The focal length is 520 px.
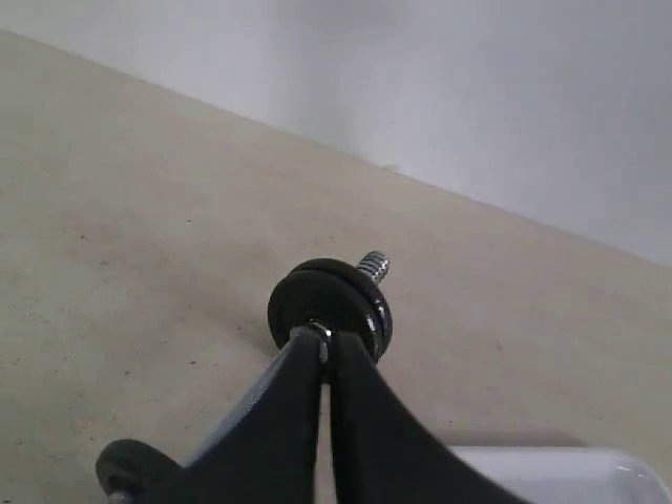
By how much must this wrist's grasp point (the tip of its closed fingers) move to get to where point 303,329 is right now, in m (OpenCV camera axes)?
(-0.020, 0.036, 0.235)

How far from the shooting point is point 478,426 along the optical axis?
380mm

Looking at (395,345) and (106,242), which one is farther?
(106,242)

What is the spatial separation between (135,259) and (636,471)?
426mm

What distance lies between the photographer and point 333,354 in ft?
0.341

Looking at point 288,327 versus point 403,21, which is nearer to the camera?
point 288,327

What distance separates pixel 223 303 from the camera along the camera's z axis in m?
0.440

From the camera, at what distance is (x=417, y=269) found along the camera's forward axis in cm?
51.3

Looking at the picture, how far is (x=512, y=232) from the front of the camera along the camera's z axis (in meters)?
0.588

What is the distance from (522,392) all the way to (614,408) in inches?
2.88

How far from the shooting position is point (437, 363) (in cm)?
42.1

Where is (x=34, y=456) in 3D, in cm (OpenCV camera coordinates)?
(-18.4, 13.9, 32.0)

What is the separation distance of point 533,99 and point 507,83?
0.031m

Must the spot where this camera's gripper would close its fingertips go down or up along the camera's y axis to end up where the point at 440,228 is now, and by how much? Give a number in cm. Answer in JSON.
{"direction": "up", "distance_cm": 3.3}

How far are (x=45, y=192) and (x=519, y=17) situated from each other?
1.630 feet

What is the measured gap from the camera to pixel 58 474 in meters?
0.314

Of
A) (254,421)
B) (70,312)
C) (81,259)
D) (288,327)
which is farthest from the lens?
(81,259)

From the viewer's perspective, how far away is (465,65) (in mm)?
546

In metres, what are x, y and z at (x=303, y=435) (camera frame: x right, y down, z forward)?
(-0.004, 0.030, 0.075)

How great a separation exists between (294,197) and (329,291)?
24.5cm

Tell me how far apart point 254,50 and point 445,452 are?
0.645 meters

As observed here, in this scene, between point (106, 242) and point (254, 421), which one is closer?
point (254, 421)

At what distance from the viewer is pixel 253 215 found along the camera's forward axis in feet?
1.787

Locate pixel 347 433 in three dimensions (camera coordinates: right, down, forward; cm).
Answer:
(0.2, 3.1, 7.9)

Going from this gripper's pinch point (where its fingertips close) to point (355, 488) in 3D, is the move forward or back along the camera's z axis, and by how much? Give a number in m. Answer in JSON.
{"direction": "back", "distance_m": 0.058}

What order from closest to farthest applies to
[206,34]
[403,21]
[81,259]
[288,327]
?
1. [288,327]
2. [81,259]
3. [403,21]
4. [206,34]

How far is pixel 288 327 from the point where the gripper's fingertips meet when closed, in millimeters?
262
